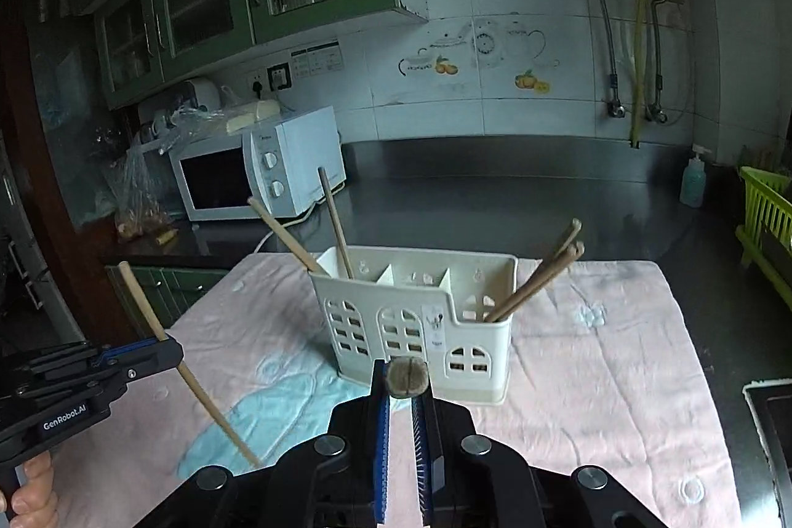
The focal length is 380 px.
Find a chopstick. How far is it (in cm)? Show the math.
Pixel: (278, 229)
Opposite edges: (248, 198), (321, 274)
Span in the image = √((321 - 248)² + (274 - 198)²) = 105 px
Actual span ≈ 10.1 cm
Depth = focal length × actual span / span in the image = 380 × 10.1 / 105 = 36.6 cm
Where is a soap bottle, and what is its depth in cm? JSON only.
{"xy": [695, 180], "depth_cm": 71.2}
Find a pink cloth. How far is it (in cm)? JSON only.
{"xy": [606, 385], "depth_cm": 35.5}
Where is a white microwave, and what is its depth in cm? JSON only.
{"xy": [271, 160], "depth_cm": 85.5}
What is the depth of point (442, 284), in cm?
36.5
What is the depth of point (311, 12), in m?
0.677
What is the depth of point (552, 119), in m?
0.945
